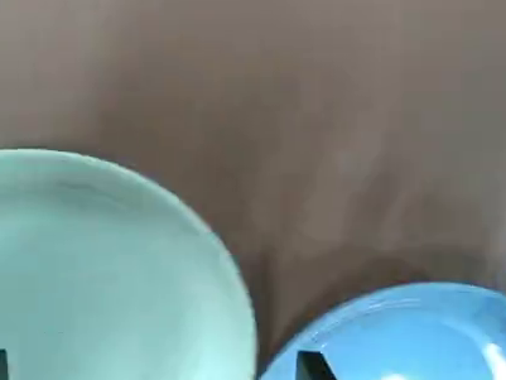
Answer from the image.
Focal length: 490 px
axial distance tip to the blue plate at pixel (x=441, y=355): 10cm.
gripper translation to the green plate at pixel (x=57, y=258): 5cm to the left, 1cm up and 9cm forward.
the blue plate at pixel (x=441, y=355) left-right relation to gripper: Right.
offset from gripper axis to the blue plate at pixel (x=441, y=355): 15cm to the right and 5cm down.
